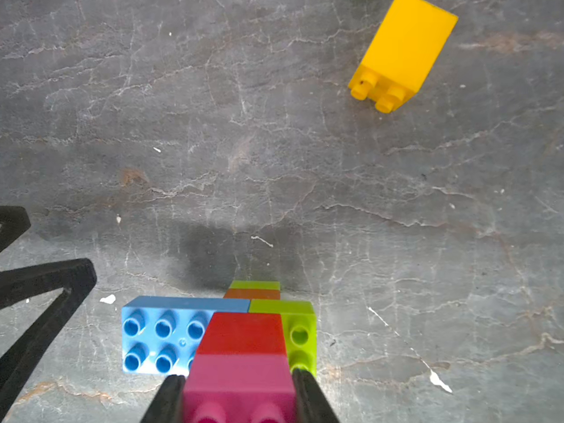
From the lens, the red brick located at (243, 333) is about 11.5 cm away.
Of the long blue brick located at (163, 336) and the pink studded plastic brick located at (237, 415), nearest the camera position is the pink studded plastic brick.
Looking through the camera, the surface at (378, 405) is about 20.0 cm away.
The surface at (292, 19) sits 19.4 cm from the camera.
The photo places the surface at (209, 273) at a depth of 19.6 cm.
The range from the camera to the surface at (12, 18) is 19.0 cm.
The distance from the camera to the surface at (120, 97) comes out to 19.3 cm.
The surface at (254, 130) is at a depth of 19.5 cm.
